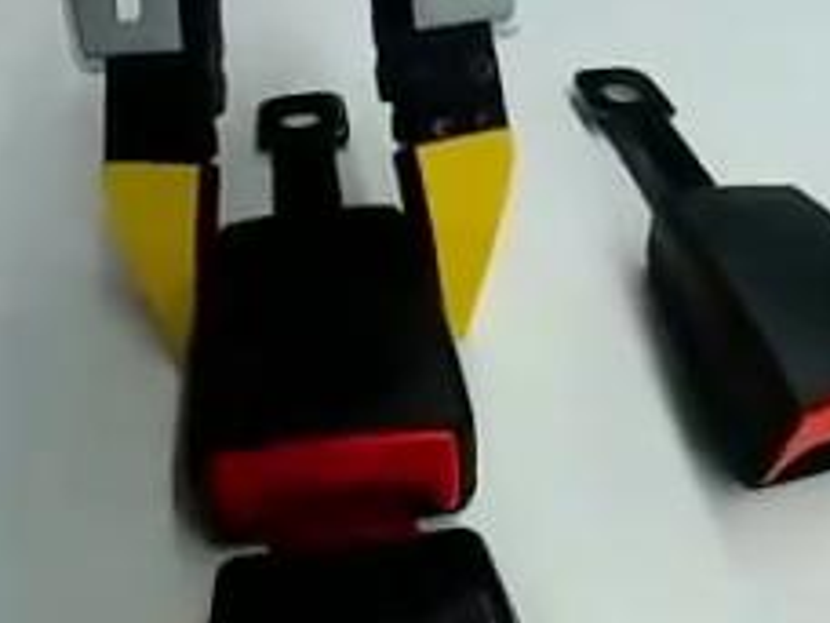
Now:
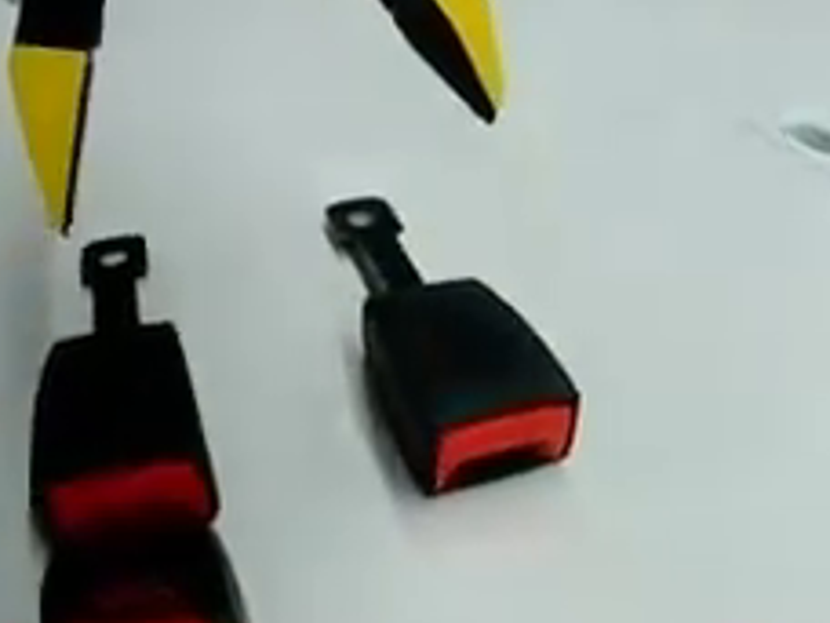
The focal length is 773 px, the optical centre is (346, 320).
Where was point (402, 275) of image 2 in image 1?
[685, 171]
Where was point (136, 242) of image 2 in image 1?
[329, 101]
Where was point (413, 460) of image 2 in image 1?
[735, 434]
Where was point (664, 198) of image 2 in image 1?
out of view
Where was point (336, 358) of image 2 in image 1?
[611, 277]
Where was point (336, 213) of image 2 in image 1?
[587, 83]
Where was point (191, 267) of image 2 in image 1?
hidden
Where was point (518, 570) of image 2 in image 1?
out of view
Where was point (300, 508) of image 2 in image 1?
[581, 495]
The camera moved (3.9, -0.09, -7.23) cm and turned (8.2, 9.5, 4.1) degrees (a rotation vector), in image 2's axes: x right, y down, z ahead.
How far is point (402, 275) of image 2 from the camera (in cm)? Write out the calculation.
In image 1: (685, 171)
Lens distortion: too large to triangulate
Estimated depth ≈ 28.9 cm
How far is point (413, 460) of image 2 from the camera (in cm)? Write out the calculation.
In image 1: (735, 434)
Lens distortion: too large to triangulate
Estimated depth ≈ 22.2 cm
